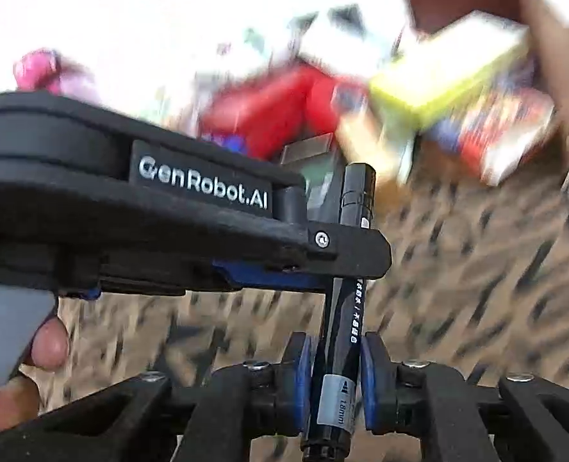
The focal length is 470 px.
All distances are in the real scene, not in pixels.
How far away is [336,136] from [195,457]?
1.161 ft

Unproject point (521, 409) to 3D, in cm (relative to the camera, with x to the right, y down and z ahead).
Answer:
(4.1, 3.1, 7.2)

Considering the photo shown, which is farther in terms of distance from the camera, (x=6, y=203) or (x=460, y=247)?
(x=460, y=247)

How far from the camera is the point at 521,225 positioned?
0.875ft

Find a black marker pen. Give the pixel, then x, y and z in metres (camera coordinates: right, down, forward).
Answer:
(338, 325), at (0.014, 0.026, 0.129)

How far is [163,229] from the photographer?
99 millimetres

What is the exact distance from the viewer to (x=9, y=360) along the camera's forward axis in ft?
0.354

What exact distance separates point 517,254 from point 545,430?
0.210 meters

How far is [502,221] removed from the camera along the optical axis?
27.6 centimetres

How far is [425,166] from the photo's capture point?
0.338m

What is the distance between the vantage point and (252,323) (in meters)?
0.288

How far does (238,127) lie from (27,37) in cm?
50.1

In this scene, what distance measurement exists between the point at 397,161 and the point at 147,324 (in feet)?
0.677

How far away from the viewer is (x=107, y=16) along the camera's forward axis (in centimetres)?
58.1

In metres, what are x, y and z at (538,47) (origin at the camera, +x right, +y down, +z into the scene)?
(0.203, -0.151, 0.329)

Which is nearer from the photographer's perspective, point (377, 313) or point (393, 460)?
point (393, 460)

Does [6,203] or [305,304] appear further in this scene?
[305,304]

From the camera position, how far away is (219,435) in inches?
2.74
